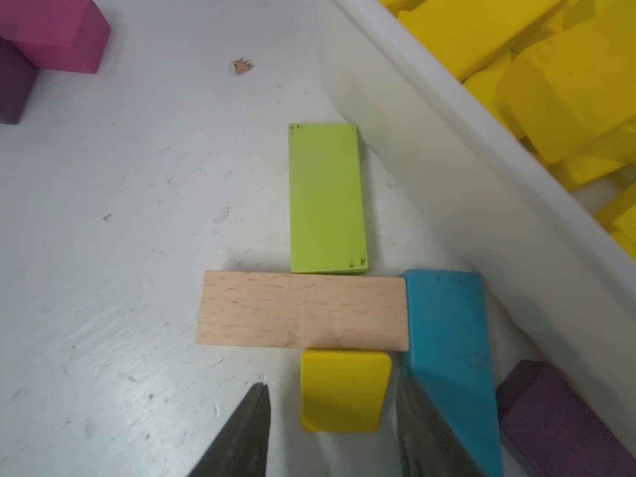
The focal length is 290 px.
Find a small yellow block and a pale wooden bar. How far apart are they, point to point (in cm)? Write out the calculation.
Small yellow block: at (345, 392), depth ≈ 9.2 cm
Pale wooden bar: at (300, 310), depth ≈ 9.9 cm
Difference in the image plane ≈ 2.7 cm
Depth difference = 9.9 − 9.2 = 0.7 cm
Distance = √(difference in the image plane² + depth difference²) = √(2.7² + 0.7²) = 2.8 cm
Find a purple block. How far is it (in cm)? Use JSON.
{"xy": [558, 422], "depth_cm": 9.1}
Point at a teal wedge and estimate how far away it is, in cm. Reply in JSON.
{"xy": [448, 333], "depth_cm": 9.6}
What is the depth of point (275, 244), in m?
0.124
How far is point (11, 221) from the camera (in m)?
0.122
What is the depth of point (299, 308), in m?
0.099
